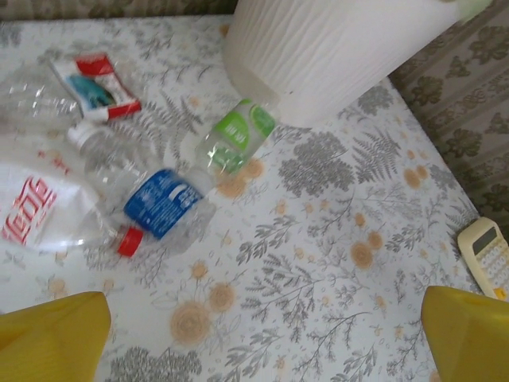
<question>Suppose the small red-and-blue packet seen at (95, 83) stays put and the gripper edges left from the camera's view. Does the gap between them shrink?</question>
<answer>yes</answer>
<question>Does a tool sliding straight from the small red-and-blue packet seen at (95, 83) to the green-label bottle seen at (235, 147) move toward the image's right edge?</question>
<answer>yes</answer>
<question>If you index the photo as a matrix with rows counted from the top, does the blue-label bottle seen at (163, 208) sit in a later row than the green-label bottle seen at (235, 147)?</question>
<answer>yes</answer>
